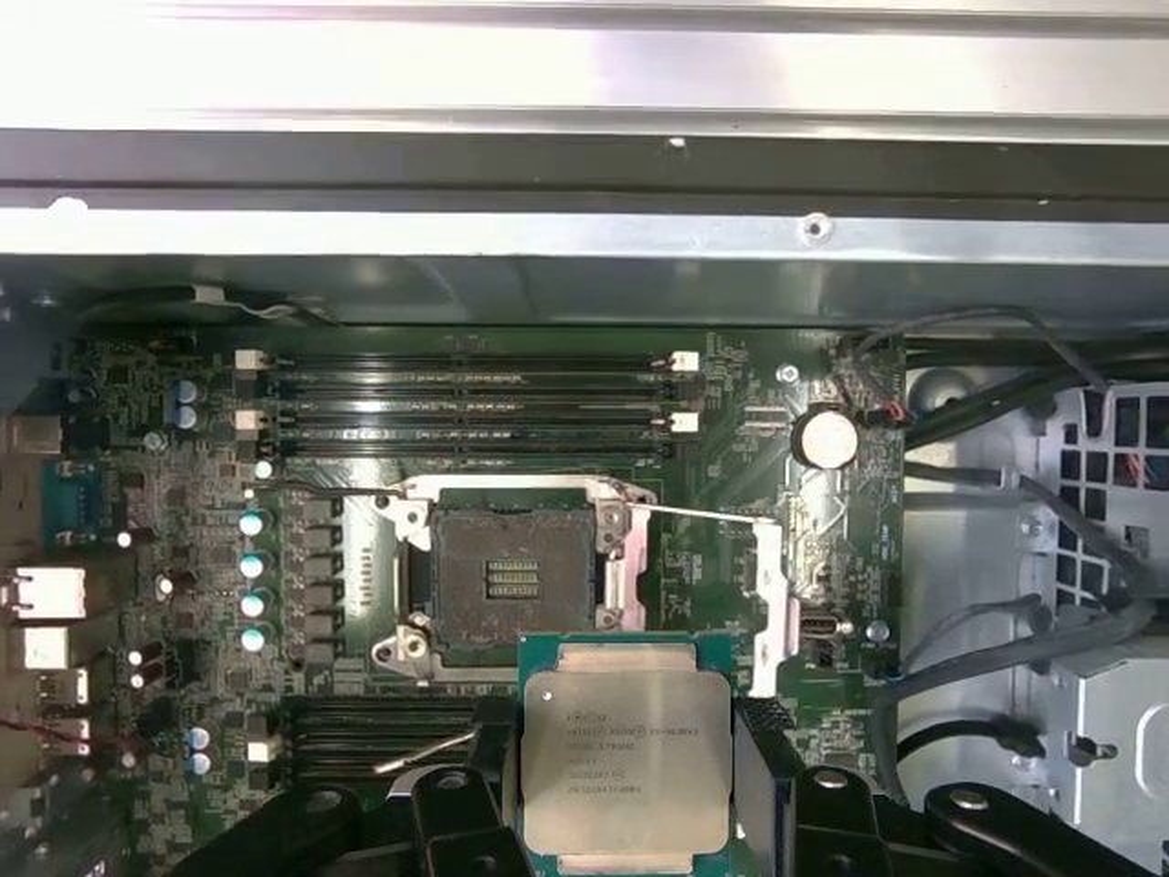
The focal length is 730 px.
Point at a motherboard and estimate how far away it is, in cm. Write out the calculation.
Position in the image: (203, 550)
Opposite edges: (90, 600), (897, 600)
Apparent span = 897 - 90 = 807 px
Actual span ≈ 28.4 cm
Distance from the camera = focal length · actual span / apparent span = 730 · 28.4 / 807 = 25.7 cm
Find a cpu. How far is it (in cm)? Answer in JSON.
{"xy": [625, 770], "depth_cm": 14.4}
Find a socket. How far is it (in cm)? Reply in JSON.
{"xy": [514, 581], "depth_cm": 26.2}
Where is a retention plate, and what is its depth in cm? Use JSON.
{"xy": [771, 605], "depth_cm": 21.8}
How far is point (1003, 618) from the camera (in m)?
0.28
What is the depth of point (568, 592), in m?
0.26
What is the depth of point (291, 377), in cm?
25.8
